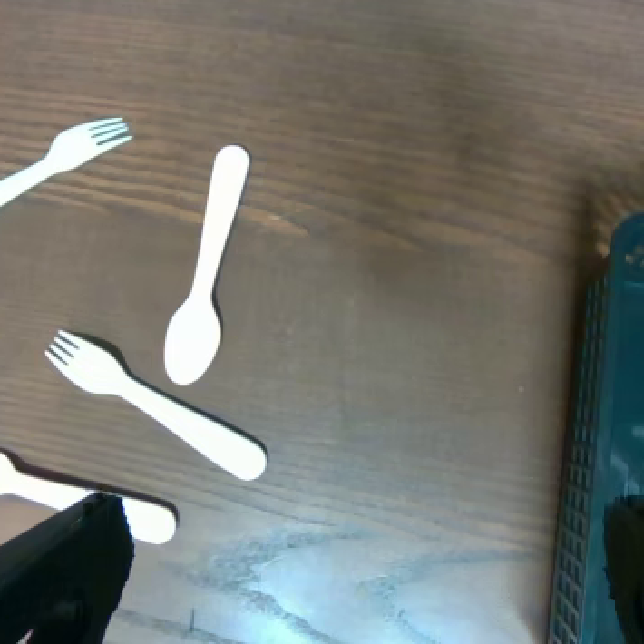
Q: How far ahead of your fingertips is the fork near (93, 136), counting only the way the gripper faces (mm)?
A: 342 mm
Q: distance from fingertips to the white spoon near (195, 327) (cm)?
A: 30.4 cm
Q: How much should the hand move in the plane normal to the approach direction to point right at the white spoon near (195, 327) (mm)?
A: 105 mm to the left / 100 mm down
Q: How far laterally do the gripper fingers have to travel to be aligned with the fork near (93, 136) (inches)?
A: 7.1 in to the left
